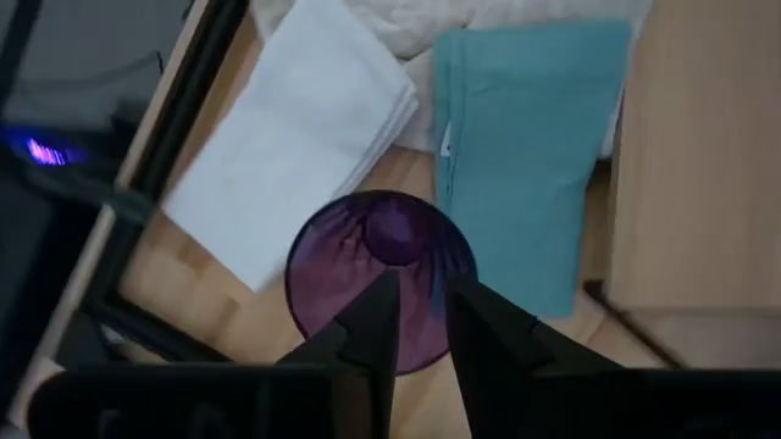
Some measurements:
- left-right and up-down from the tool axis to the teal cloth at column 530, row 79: right by 8.0 cm, then up by 5.6 cm
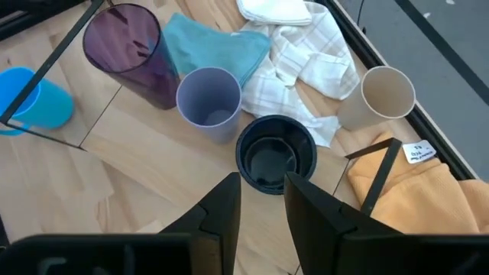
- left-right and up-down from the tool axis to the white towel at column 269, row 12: right by 3.8 cm, then up by 11.6 cm
